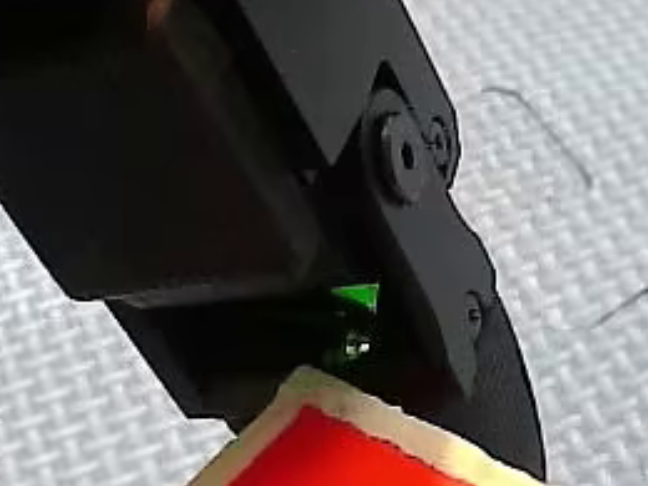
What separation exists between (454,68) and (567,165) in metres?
0.04

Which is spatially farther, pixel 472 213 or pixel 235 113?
pixel 472 213

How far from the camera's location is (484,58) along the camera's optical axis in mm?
290

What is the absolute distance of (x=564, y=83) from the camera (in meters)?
0.28

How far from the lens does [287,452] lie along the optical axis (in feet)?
0.41

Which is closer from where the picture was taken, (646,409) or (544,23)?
(646,409)

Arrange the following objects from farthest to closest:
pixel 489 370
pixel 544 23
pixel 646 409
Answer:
pixel 544 23 → pixel 646 409 → pixel 489 370

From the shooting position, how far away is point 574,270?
0.24 metres

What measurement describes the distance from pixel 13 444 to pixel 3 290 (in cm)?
3.5

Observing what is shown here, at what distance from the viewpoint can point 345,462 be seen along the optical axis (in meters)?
0.12

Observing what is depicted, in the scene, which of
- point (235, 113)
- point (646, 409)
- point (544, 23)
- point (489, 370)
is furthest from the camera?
point (544, 23)

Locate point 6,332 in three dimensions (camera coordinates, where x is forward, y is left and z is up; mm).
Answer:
(237, 45, -12)

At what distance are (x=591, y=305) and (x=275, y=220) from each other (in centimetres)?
12.0

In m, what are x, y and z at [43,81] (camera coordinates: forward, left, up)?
(0.115, 0.019, 0.011)

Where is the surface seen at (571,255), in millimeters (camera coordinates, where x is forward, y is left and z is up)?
(242, -36, -1)

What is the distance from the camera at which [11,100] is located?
0.12m

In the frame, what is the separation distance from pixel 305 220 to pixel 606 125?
0.15 m

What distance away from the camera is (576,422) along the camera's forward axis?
21.4 centimetres

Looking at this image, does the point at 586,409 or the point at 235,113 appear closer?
the point at 235,113

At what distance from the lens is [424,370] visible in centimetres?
13.7

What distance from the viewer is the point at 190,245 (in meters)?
0.12
